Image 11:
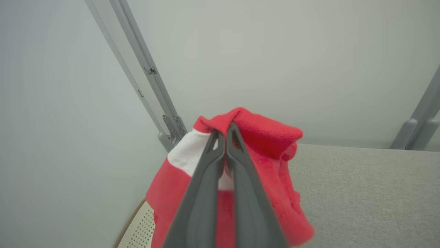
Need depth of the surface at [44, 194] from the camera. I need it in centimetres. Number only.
35.6
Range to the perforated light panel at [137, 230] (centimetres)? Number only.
55.7
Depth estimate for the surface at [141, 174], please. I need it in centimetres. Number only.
66.4
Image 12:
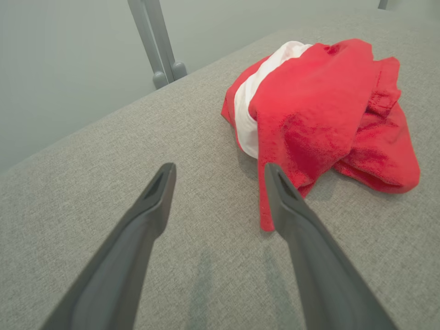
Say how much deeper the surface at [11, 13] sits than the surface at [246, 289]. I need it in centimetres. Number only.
22.2
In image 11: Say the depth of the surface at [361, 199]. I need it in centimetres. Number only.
28.5
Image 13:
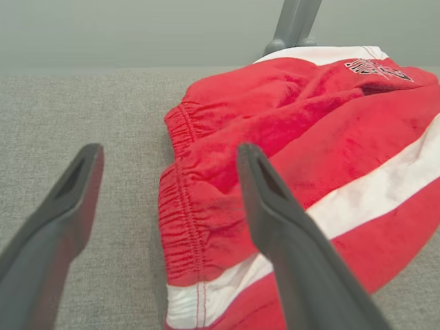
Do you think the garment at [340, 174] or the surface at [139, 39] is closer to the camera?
garment at [340, 174]
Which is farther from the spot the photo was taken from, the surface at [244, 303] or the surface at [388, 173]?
surface at [388, 173]
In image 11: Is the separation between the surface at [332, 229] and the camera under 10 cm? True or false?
false
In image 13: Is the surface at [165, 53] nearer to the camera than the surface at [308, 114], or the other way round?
surface at [308, 114]
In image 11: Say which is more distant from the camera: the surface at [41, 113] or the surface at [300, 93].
surface at [300, 93]
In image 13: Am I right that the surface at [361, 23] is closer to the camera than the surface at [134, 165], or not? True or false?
false
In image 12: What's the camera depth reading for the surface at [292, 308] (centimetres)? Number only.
15.0
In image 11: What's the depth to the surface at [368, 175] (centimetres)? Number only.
31.7
